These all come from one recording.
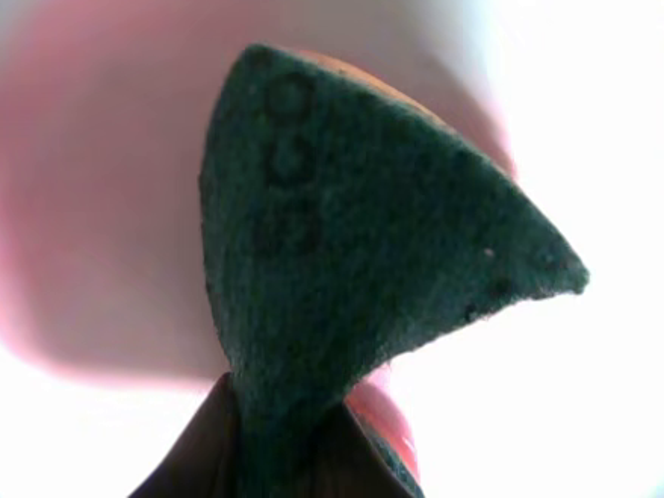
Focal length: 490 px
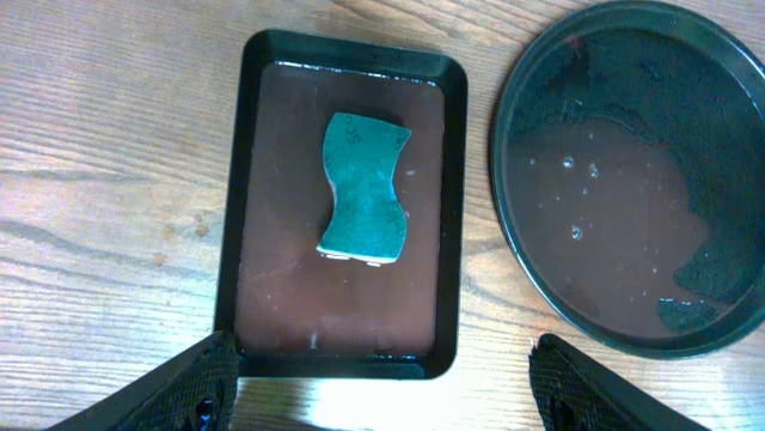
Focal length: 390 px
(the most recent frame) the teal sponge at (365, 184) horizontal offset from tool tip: Left: 1.6 centimeters.
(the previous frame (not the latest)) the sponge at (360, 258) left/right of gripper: Right.
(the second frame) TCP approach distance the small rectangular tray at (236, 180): 22.1 centimeters.
